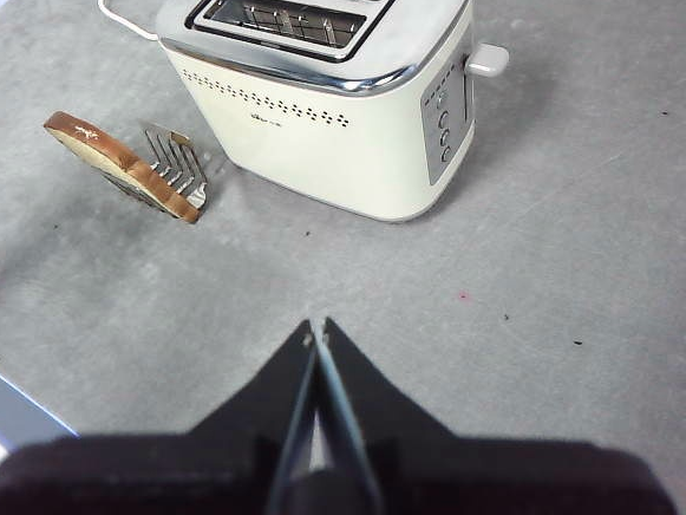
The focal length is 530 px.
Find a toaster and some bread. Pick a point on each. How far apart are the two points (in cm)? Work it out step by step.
Toaster: at (327, 65), depth ≈ 36.3 cm
Bread: at (93, 145), depth ≈ 45.6 cm
Gap across the image ≈ 20.2 cm
Depth gap = 45.6 - 36.3 = 9.3 cm
Total distance = √(gap across the image² + depth gap²) = √(20.2² + 9.3²) = 22.2 cm
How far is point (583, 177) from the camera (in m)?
0.475
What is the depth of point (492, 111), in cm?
54.0
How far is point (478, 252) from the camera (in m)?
0.461
